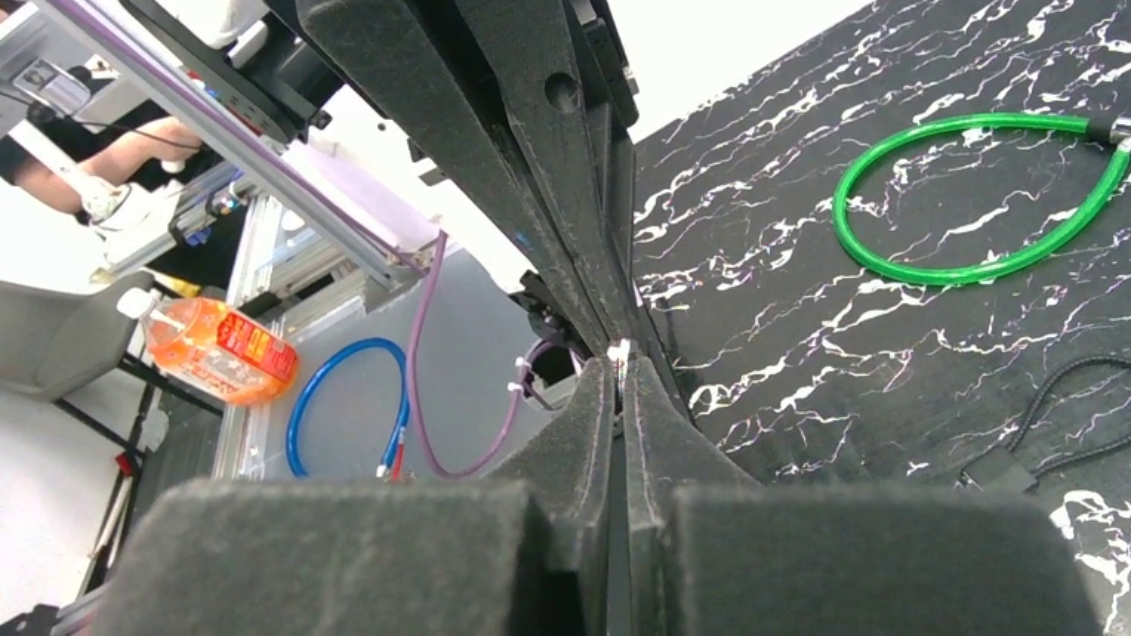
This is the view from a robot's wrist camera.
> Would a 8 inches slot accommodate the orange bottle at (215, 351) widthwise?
Yes
